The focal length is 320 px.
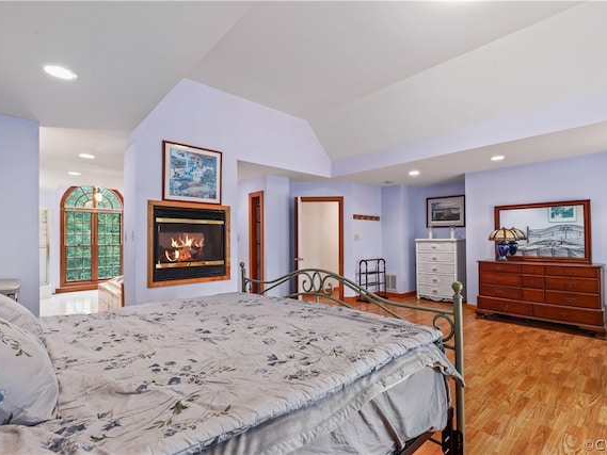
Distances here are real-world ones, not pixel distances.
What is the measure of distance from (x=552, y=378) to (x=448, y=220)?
3.99 meters

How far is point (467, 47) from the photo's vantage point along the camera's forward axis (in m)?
2.87

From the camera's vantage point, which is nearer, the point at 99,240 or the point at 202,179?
the point at 202,179

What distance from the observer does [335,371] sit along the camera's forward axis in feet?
3.61

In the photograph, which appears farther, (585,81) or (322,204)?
(322,204)

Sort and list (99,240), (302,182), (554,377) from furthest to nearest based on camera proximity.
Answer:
(99,240)
(302,182)
(554,377)

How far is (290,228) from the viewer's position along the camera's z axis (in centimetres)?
572

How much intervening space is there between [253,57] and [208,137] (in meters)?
1.17

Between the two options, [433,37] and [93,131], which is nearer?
[433,37]

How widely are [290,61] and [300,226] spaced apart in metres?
2.83

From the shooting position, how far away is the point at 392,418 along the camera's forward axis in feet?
4.08

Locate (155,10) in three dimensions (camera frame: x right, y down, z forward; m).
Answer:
(-0.72, -1.05, 1.55)

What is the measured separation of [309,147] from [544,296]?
12.7 ft

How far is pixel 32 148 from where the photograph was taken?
117 inches

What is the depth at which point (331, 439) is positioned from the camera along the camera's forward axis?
1.03 meters

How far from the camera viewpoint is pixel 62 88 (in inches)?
92.3

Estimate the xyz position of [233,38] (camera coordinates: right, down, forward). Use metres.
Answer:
(-0.60, -1.62, 2.72)

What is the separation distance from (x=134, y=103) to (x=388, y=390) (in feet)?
9.16

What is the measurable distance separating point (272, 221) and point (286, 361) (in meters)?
4.24

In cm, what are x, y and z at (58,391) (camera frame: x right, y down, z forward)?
(-75, 50, 98)

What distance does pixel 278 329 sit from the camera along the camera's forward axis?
1669 mm

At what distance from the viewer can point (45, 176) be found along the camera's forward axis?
5311 millimetres

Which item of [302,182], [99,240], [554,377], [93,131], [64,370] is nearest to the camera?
[64,370]
